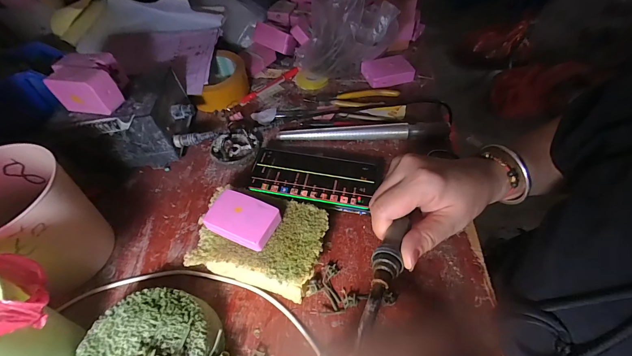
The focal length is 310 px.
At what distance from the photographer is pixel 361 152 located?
17.52 inches

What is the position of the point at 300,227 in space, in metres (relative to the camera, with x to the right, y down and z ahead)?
(-0.016, 0.051, 0.317)

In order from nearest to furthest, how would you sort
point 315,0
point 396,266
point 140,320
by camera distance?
point 396,266 < point 140,320 < point 315,0

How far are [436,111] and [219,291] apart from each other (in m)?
0.42

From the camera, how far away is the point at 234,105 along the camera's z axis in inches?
20.25

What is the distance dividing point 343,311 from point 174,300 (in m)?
0.16

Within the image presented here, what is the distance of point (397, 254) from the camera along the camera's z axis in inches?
8.64

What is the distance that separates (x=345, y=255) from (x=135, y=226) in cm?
25.7

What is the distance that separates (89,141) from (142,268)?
0.18m

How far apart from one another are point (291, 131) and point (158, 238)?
0.22 meters

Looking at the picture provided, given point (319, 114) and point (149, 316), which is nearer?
point (149, 316)

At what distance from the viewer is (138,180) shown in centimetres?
42.0

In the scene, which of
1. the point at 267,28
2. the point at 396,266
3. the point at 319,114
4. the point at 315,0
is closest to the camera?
the point at 396,266

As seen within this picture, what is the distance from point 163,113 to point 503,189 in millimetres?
403

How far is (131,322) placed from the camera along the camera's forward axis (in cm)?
25.9

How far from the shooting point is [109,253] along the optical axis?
347 millimetres

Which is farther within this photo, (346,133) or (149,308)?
(346,133)

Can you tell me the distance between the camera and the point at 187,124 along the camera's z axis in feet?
1.53

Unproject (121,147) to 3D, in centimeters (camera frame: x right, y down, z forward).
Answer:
(-25.2, -3.9, 39.7)

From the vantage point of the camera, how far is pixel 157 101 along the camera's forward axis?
387 millimetres

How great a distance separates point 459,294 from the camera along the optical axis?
1.012 feet

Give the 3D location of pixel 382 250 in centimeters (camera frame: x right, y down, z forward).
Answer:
(4.8, 5.3, 22.2)
